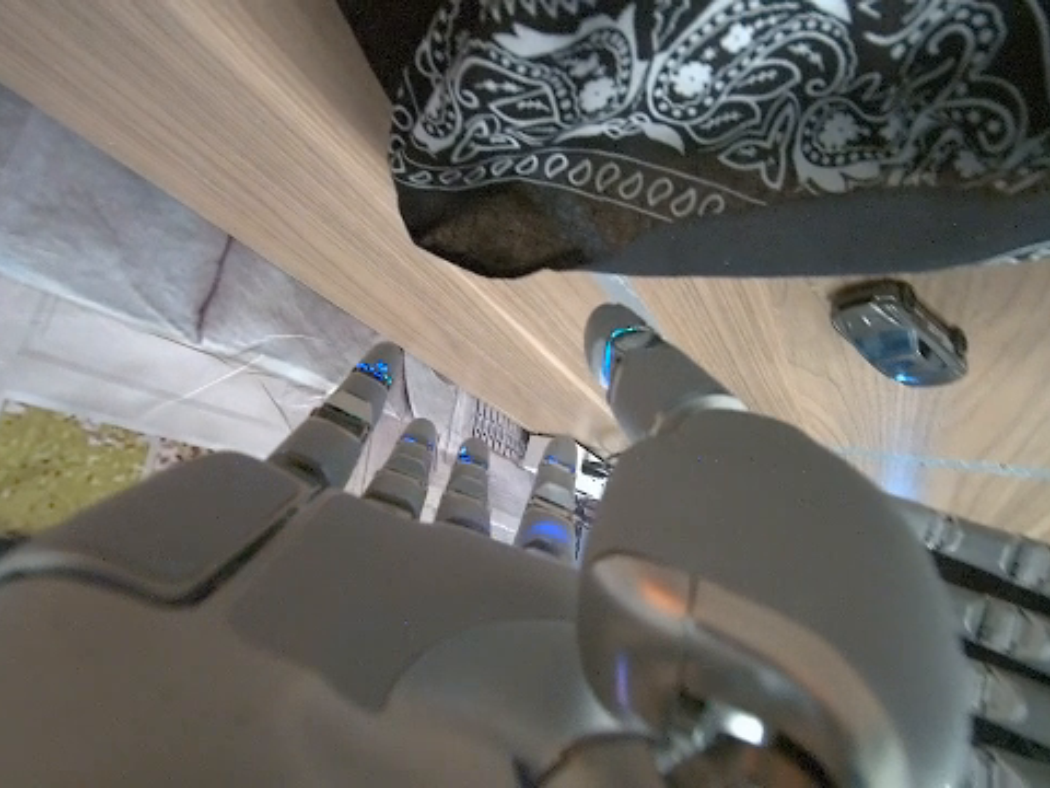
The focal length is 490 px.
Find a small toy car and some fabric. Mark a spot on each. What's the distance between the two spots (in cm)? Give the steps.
Small toy car: pixel (891, 327), depth ≈ 21.5 cm
Fabric: pixel (736, 138), depth ≈ 16.0 cm
Difference in the image plane ≈ 10.4 cm
Depth difference = 21.5 − 16.0 = 5.5 cm
Straight-line distance = √(difference in the image plane² + depth difference²) = √(10.4² + 5.5²) = 11.8 cm
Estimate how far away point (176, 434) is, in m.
0.331
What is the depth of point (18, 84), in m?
0.260
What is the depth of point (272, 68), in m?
0.200
